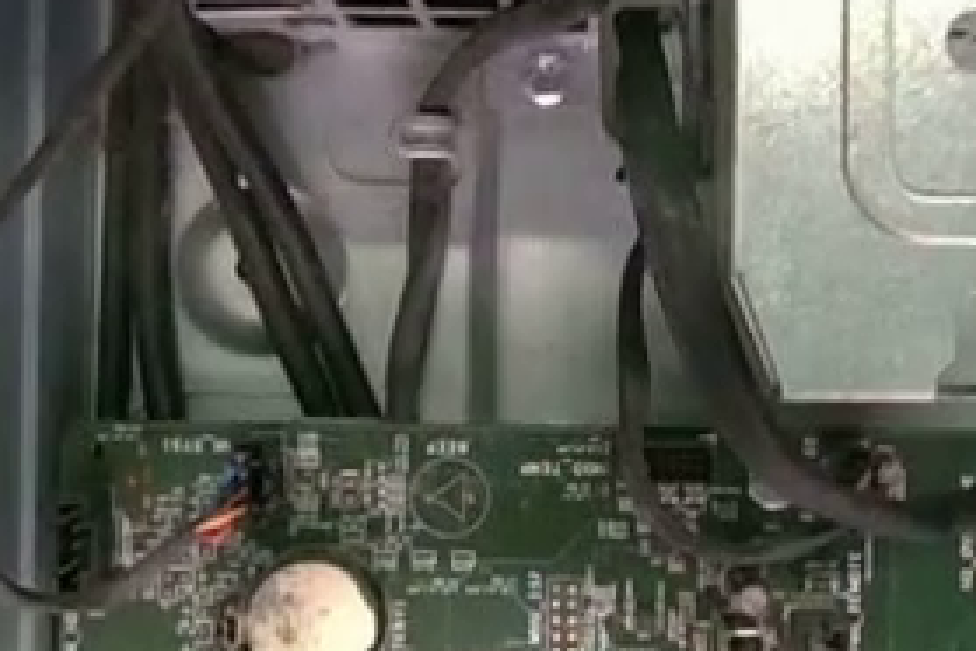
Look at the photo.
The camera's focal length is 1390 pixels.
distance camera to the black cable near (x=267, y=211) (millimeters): 224
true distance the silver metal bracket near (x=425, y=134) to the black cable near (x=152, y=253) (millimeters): 50
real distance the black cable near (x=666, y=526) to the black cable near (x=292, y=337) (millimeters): 68
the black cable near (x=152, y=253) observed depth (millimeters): 230
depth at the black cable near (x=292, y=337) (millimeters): 225
